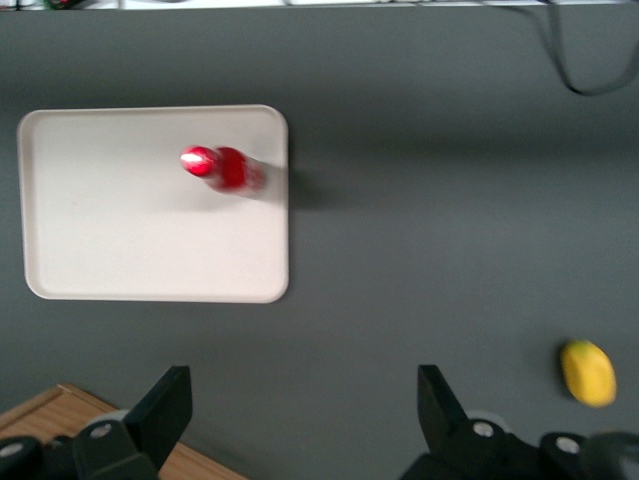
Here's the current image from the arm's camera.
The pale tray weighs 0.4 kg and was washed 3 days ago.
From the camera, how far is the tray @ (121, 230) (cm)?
54.4

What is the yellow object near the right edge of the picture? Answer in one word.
Lemon

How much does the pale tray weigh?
The pale tray weighs 0.4 kg.

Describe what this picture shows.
A small red-capped bottle lies on a pale tray on a grey surface, with a yellow lemon to the right and black gripper parts along the bottom edge.

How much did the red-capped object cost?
I can't tell its price from the photo.

